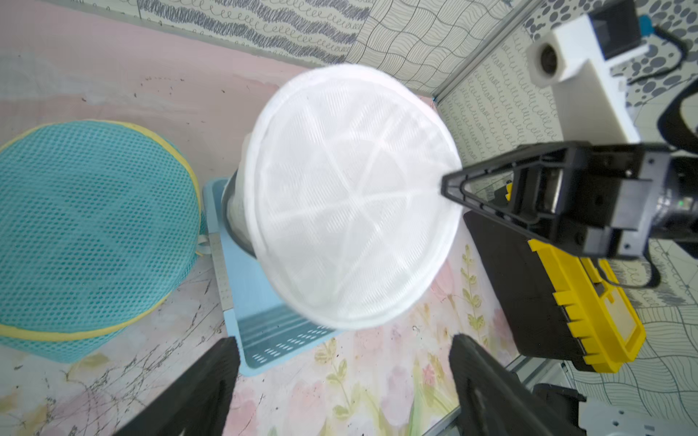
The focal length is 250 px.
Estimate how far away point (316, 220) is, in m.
0.156
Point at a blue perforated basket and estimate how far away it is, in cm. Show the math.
Position in the image: (100, 202)
Opposite edges: (100, 121), (100, 345)
Span in pixels = 345 - 121 = 224 px
Actual span ≈ 18.7 cm
Distance = focal length · actual span / span in pixels = 250 · 18.7 / 224 = 20.9 cm
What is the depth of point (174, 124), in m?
0.382
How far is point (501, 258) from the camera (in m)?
0.566
